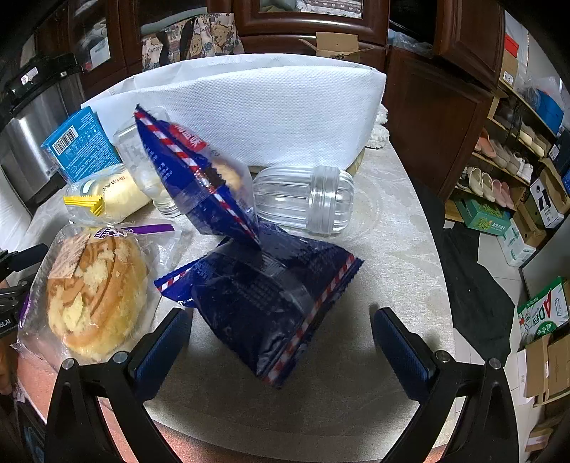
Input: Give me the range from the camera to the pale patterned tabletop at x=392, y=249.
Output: 0.139 m
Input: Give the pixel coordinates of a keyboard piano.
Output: I can't answer that: there isn't a keyboard piano in the photo.
